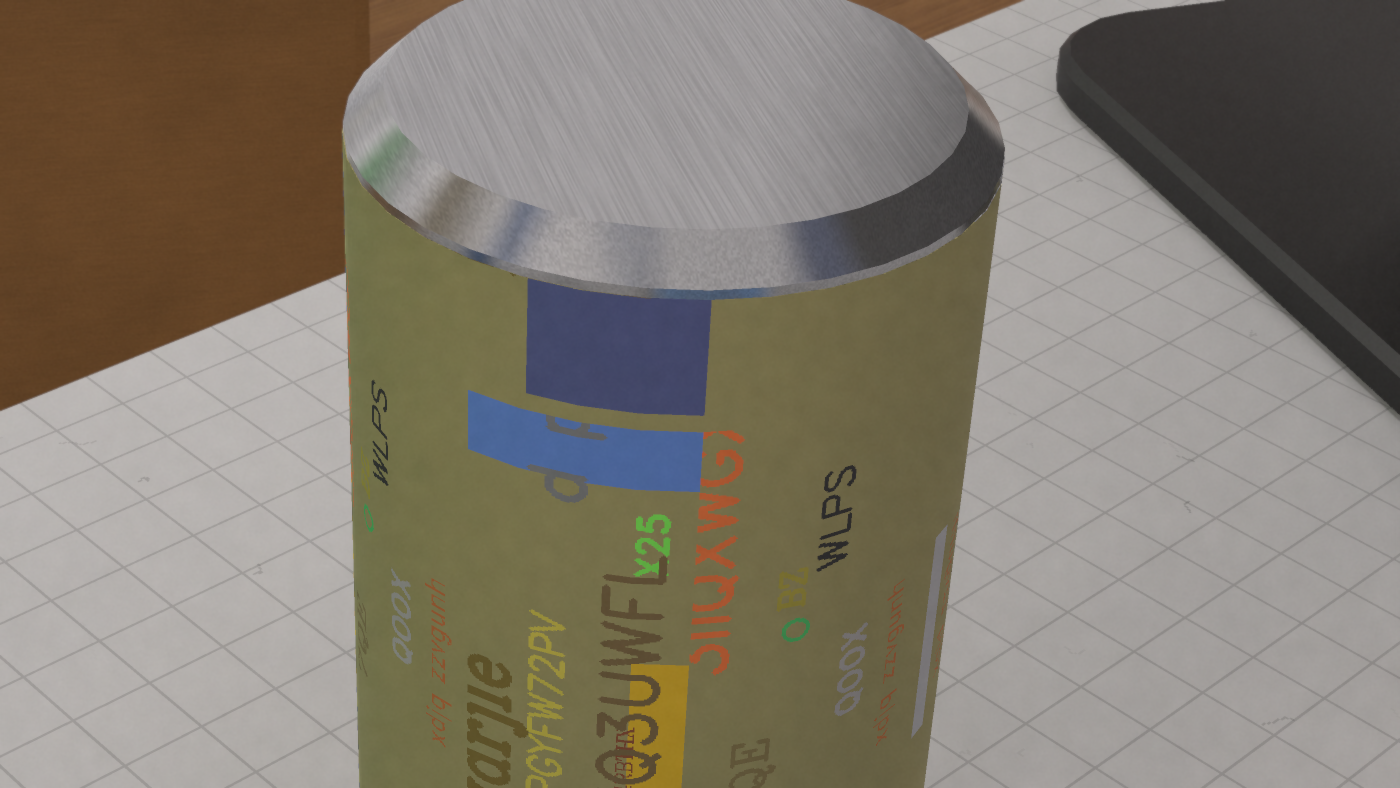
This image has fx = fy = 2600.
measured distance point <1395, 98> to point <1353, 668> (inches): 7
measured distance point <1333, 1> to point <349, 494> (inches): 11
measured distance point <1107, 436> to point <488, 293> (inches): 8
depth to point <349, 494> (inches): 16
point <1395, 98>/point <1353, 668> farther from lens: point <1395, 98>
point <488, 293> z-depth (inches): 9
